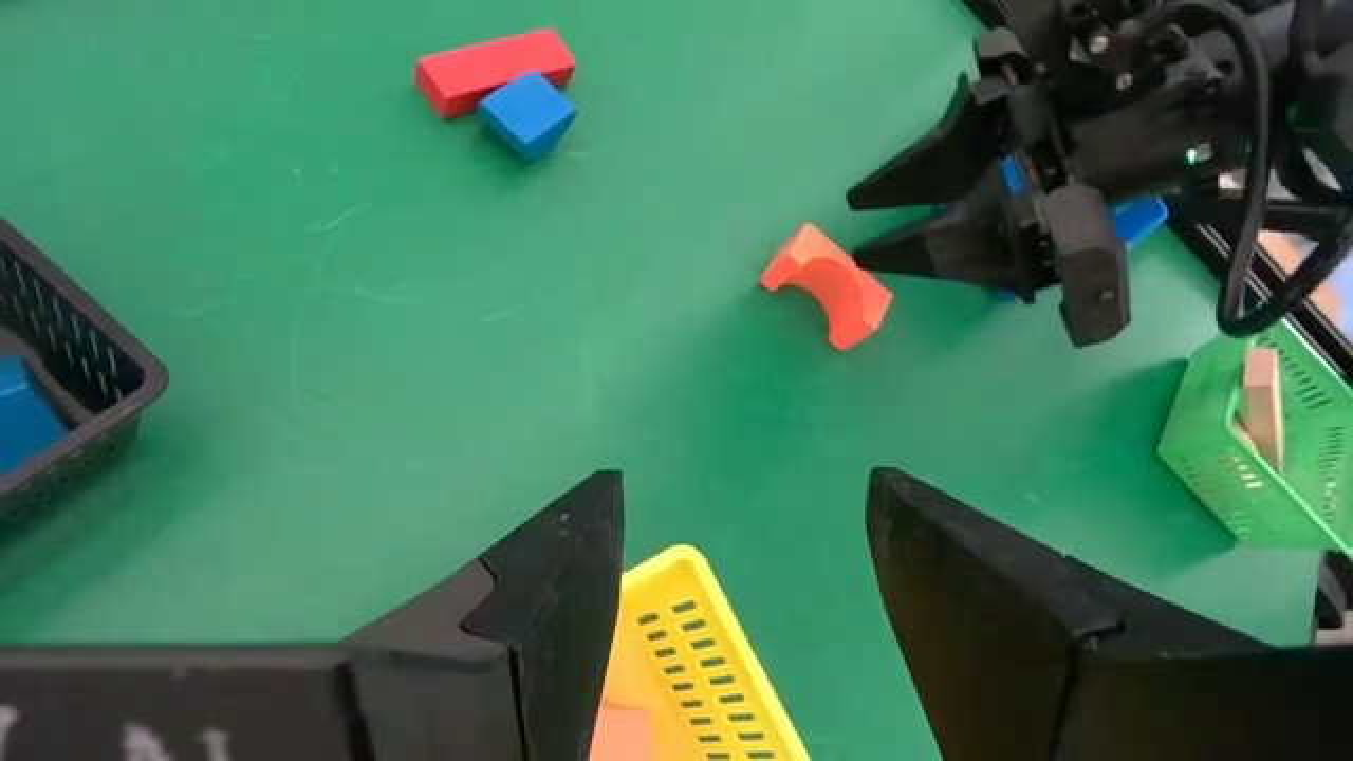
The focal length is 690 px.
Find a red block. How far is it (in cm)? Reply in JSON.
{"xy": [457, 75], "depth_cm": 31.4}
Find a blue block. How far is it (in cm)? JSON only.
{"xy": [529, 113], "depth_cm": 31.3}
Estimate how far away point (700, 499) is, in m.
0.305
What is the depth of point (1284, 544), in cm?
42.0
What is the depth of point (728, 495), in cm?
31.1
